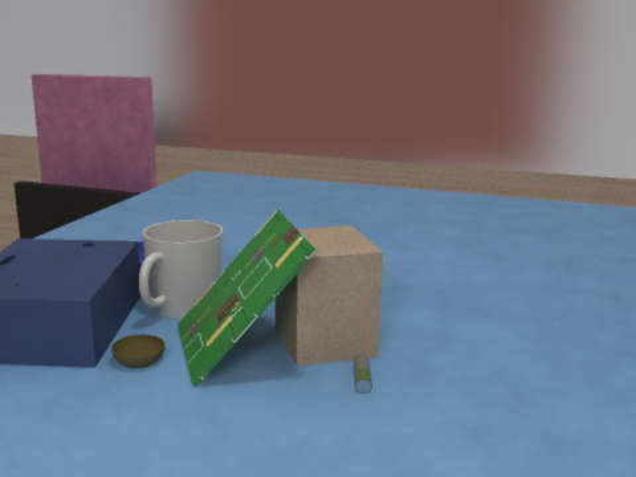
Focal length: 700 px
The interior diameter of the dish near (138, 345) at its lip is 4.9 cm.
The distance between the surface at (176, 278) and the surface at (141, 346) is 9.1 cm.
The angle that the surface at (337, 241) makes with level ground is 0°.
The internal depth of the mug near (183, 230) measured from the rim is 8.2 cm.
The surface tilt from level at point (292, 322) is 90°.
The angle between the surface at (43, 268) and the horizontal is 0°.
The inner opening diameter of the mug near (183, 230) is 8.5 cm.
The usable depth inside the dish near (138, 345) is 1.2 cm.
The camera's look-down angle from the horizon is 17°.
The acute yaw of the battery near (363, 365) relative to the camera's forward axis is 0°.
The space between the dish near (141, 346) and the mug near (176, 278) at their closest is 4.8 cm.
